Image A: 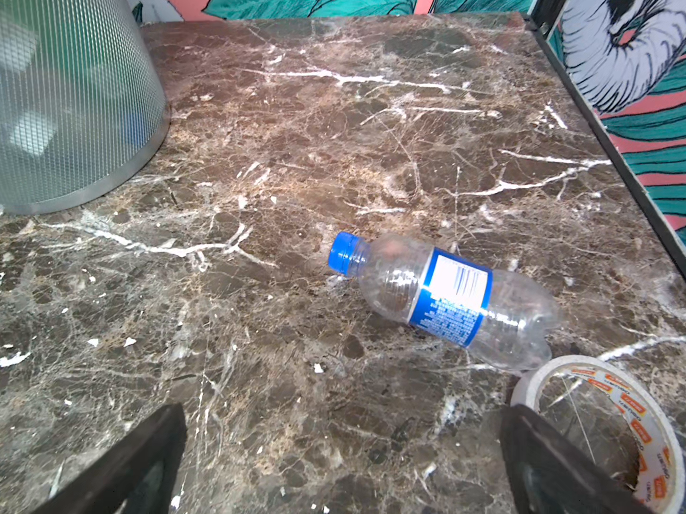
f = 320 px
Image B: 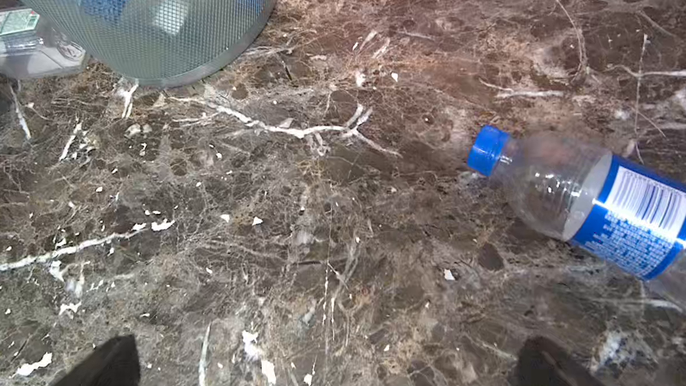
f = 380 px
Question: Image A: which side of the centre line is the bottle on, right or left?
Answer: right

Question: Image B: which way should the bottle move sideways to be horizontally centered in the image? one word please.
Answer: right

